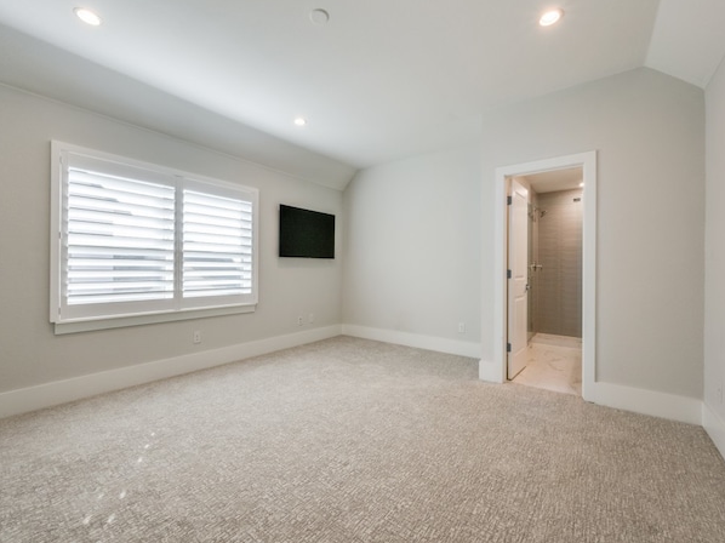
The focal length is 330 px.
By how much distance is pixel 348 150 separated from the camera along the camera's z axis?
467 cm

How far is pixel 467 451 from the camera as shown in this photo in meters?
2.10

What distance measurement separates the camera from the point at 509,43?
7.78 feet

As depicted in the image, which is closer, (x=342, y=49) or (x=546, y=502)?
(x=546, y=502)

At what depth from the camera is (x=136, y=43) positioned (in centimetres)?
237

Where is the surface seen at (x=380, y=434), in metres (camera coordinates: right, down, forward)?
(0.12, 1.15, 2.31)

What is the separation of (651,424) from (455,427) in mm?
1494

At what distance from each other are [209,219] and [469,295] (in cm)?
343

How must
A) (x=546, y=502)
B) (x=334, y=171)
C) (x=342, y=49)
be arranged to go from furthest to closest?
(x=334, y=171), (x=342, y=49), (x=546, y=502)

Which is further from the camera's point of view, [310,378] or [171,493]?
[310,378]

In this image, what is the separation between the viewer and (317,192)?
525 cm

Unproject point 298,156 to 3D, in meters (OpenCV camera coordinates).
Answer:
(-0.90, -1.61, 4.56)

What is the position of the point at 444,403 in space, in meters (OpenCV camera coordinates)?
(0.71, 1.15, 2.86)

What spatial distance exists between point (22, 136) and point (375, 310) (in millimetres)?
4385

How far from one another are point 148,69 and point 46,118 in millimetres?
949

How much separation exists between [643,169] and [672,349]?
1472mm

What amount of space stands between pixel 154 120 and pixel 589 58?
3933 mm

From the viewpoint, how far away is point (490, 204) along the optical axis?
3.44m

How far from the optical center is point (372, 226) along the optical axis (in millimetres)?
5374

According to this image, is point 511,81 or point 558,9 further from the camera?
point 511,81

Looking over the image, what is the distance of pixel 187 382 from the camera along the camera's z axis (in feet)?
11.0

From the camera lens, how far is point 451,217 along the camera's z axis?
4.53 meters

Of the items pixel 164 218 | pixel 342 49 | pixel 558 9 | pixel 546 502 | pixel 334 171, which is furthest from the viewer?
pixel 334 171
